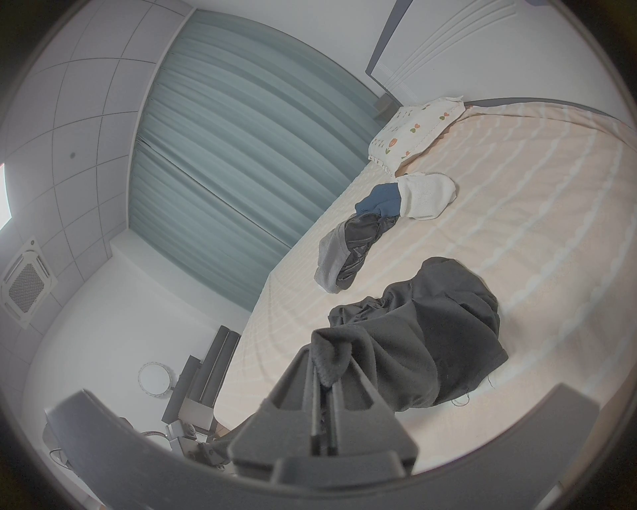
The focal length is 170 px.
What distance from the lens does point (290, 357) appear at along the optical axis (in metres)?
0.518

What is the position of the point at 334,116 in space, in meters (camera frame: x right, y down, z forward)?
(0.140, -1.176, 1.208)

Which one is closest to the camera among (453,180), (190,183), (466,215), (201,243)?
(466,215)

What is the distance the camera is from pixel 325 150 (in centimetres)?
138.0

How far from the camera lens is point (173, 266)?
2.323 meters

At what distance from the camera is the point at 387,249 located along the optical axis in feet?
1.495

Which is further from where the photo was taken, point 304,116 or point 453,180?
point 304,116

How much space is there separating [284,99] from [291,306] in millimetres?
1613

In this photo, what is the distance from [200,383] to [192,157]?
2.765 m

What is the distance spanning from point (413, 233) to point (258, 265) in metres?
2.071

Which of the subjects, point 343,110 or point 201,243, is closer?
point 343,110

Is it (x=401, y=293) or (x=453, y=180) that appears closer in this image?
(x=401, y=293)

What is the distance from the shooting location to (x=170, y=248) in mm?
2167

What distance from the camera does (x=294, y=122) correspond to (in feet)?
4.103

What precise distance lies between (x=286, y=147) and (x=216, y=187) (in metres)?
0.874

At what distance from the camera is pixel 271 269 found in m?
2.200

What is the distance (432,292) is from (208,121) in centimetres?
208.3

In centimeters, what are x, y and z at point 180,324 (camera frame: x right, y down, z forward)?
(-219.4, 109.4, 217.0)

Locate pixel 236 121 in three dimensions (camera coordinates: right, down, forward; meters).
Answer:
(-0.751, -1.232, 1.239)

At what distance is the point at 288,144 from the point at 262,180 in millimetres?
428

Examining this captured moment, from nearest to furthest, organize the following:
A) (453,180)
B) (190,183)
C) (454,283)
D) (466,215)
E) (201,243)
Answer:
(454,283), (466,215), (453,180), (190,183), (201,243)

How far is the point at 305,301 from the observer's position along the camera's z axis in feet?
2.237

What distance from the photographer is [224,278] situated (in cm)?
239.6
